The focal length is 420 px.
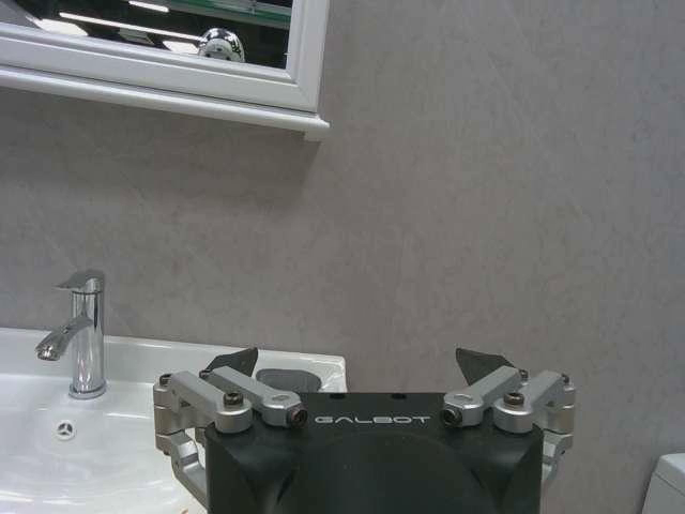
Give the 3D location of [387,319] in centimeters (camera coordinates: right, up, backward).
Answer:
(9.2, -10.7, -75.0)

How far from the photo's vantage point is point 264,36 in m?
0.582

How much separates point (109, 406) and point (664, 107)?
1.057 meters

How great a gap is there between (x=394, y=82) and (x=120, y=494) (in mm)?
730

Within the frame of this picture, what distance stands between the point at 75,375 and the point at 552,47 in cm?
93.7

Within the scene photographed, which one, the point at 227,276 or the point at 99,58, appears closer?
the point at 99,58

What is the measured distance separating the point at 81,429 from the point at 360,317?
454 millimetres

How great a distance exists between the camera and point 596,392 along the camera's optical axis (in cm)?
81.7

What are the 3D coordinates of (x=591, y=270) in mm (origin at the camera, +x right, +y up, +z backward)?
(477, -20, -777)

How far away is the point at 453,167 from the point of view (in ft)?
2.362

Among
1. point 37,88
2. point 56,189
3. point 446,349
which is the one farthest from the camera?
point 446,349

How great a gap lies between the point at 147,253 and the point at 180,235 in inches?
2.43

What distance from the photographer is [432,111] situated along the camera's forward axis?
0.701 metres

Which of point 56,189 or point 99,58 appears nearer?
point 99,58

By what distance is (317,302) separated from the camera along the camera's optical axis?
0.730 metres

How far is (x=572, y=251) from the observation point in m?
0.767

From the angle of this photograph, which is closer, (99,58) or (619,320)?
(99,58)

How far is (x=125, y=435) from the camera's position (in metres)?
0.595

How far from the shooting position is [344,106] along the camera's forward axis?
26.86 inches

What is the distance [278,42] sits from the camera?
581 mm

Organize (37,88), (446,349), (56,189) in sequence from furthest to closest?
1. (446,349)
2. (56,189)
3. (37,88)

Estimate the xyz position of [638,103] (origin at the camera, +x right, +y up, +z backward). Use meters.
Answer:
(0.539, 0.280, -0.738)

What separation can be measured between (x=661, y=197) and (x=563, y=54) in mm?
327
